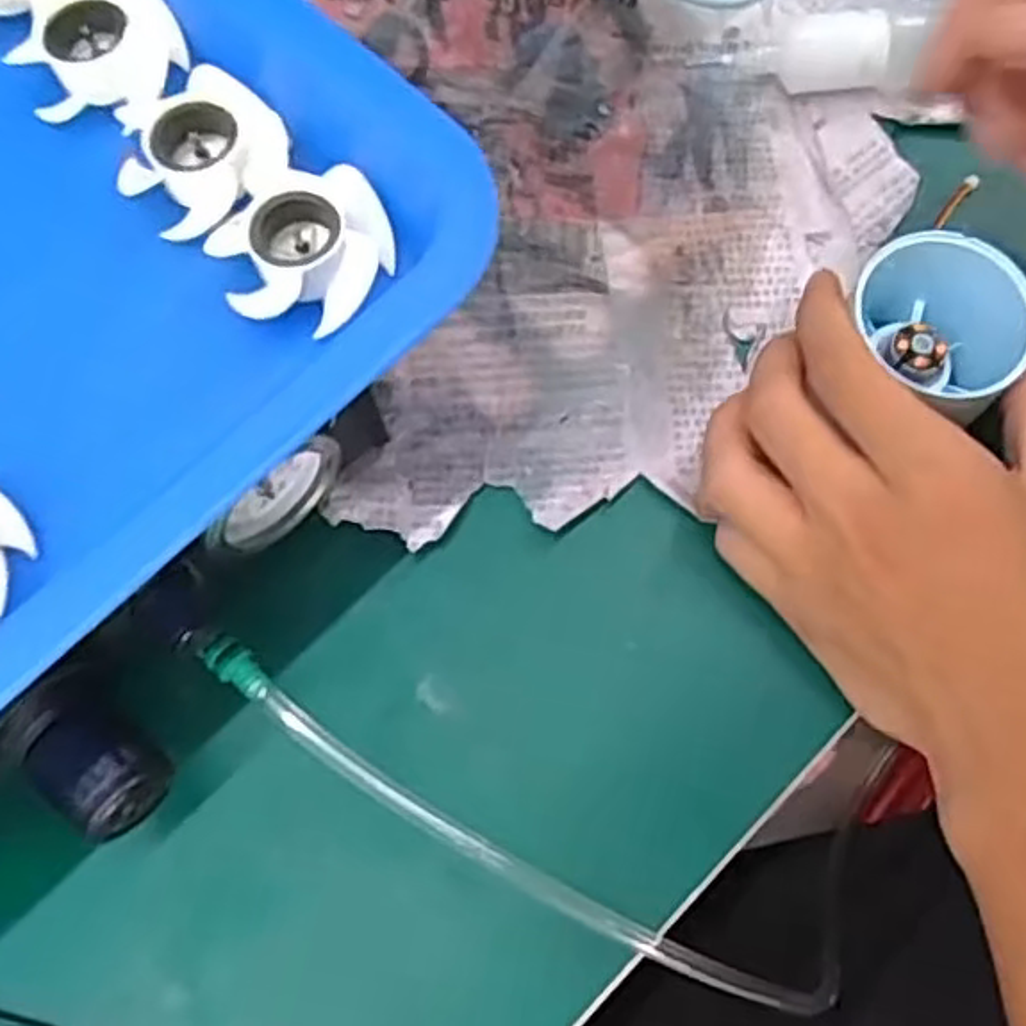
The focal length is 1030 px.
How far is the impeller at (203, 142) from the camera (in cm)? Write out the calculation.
Edges: (125, 197), (252, 90)
Real span ≈ 4.3 cm
Apparent span = √((252 − 125)² + (197 − 90)²) = 166 px
Depth = focal length × real span / apparent span = 1030 × 4.3 / 166 = 26.7 cm
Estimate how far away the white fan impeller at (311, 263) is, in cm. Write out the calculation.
Edges: (235, 313), (374, 188)
Real span ≈ 4.7 cm
Apparent span = √((374 − 235)² + (313 − 188)²) = 187 px
Depth = focal length × real span / apparent span = 1030 × 4.7 / 187 = 25.9 cm
